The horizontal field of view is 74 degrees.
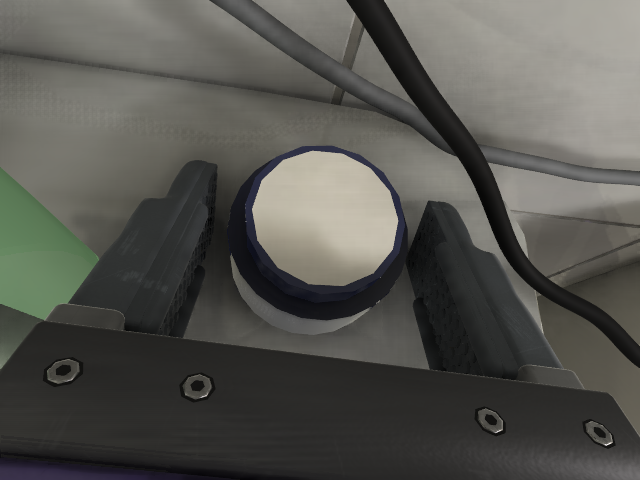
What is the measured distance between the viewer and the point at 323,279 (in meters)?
0.114

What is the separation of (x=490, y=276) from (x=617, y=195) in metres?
0.199

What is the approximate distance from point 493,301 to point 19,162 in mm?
168

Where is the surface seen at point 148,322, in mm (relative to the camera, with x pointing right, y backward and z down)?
(-33, -81, 16)

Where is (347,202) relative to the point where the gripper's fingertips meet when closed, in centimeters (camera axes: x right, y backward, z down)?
(0.8, 3.1, -0.2)

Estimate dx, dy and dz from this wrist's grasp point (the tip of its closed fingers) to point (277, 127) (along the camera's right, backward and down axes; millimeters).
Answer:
(-17, -26, -39)

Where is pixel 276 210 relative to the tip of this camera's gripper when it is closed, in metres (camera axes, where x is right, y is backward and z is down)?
(-0.011, 0.035, 0.000)

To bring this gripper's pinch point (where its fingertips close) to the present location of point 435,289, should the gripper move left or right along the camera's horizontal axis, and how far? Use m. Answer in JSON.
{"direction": "right", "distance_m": 0.036}

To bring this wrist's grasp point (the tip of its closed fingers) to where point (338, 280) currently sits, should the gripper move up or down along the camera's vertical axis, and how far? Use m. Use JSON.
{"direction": "down", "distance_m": 0.019}

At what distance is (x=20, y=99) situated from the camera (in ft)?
0.545

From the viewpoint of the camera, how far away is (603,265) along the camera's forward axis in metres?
0.377

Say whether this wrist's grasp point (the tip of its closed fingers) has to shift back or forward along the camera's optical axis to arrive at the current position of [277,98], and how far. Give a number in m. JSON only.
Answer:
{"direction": "forward", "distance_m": 0.032}

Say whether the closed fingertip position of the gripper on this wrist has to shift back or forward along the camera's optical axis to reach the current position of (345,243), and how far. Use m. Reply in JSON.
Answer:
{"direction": "back", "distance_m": 0.036}

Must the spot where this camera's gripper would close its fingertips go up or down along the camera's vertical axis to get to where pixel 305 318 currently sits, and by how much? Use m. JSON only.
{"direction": "down", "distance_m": 0.031}

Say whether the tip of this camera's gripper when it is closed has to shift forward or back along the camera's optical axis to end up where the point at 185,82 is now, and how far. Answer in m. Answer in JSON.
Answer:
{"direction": "forward", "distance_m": 0.027}

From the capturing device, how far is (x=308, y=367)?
0.066 metres

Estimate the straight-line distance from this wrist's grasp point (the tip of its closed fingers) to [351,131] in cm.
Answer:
5.2

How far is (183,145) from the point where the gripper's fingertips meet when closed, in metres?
0.064

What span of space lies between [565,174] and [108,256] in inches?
6.54

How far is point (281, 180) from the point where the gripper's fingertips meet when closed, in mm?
34
